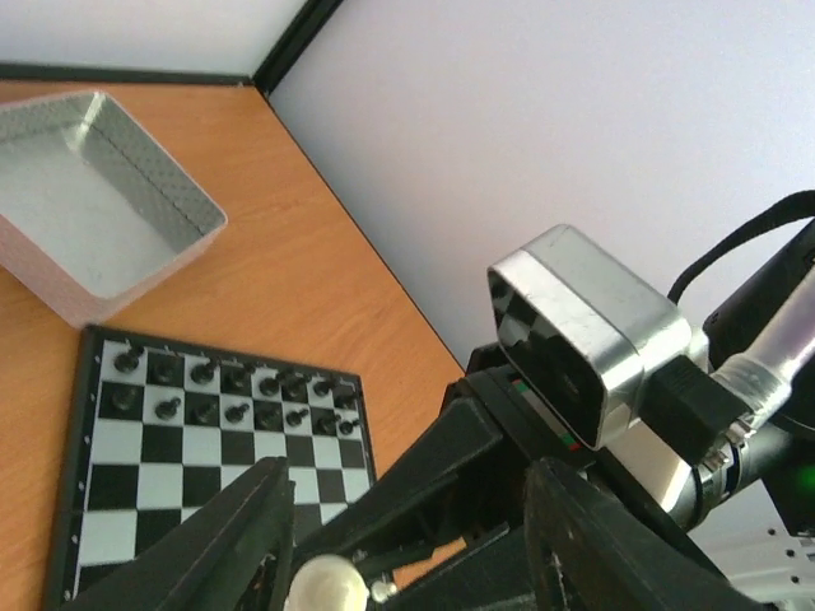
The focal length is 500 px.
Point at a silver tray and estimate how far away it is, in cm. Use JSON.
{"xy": [94, 196], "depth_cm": 46.5}
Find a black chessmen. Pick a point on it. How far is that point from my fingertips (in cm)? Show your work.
Where the fingertips would meet: pixel (410, 489), depth ≈ 9.5 cm
Black chessmen: pixel (125, 362), depth ≈ 38.8 cm
Forward = object depth - fingertip depth = 38.8 - 9.5 = 29.3 cm
Right of the fingertips ≈ -22.0 cm
Down from the fingertips ≈ 0.8 cm
Total distance = √(forward² + right² + down²) = √(29.3² + (-22.0)² + 0.8²) = 36.6 cm
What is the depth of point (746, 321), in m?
0.167
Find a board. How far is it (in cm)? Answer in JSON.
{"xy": [162, 435], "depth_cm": 38.5}
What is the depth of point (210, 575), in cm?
6.3
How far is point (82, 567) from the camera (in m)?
0.311
